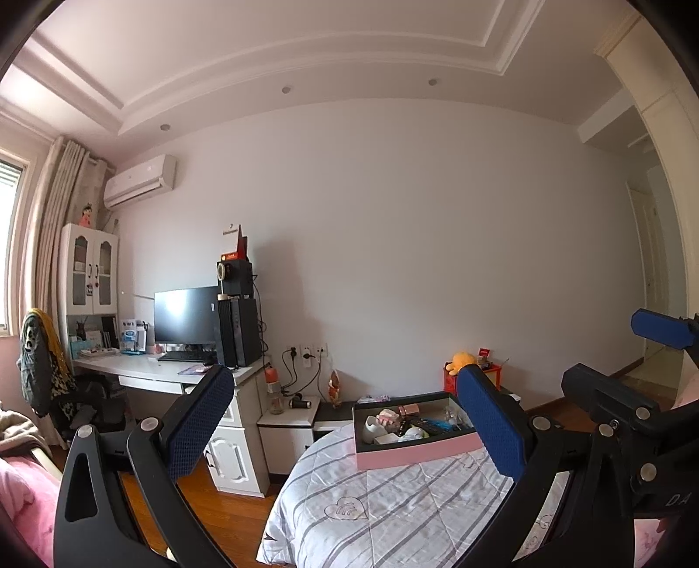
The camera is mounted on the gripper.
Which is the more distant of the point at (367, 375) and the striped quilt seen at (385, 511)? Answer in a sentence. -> Of the point at (367, 375) and the striped quilt seen at (385, 511), the more distant from the viewpoint is the point at (367, 375).
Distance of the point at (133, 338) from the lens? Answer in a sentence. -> The camera is separated from the point at (133, 338) by 161.3 centimeters.
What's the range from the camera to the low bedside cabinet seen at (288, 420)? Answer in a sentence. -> Looking through the camera, the low bedside cabinet seen at (288, 420) is about 126.2 centimeters away.
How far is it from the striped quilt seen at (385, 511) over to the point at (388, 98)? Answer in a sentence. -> In the real scene, the striped quilt seen at (385, 511) and the point at (388, 98) are separated by 235.0 centimeters, point to point.
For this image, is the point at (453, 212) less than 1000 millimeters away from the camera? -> no
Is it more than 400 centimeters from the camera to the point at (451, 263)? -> no
